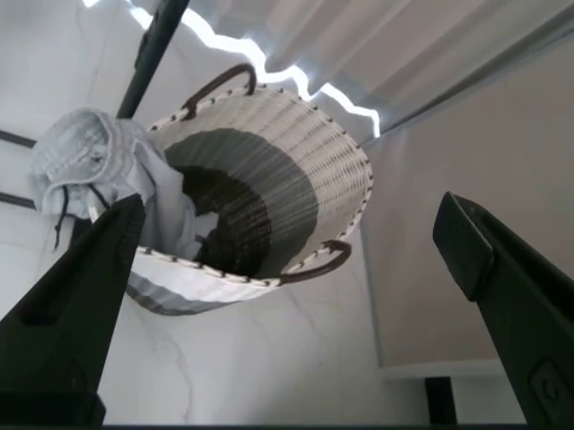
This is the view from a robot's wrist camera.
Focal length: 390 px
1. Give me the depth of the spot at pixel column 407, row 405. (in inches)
About 48.6 inches from the camera.
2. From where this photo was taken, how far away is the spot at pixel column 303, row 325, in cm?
Roughly 112.5 centimeters from the viewpoint.
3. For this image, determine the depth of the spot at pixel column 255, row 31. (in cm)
132.7 centimeters or so.
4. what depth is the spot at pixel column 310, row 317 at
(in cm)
Somewhere near 115.0 centimeters.
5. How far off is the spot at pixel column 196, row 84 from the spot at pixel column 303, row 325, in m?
~0.802 meters
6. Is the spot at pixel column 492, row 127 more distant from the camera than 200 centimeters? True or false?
false
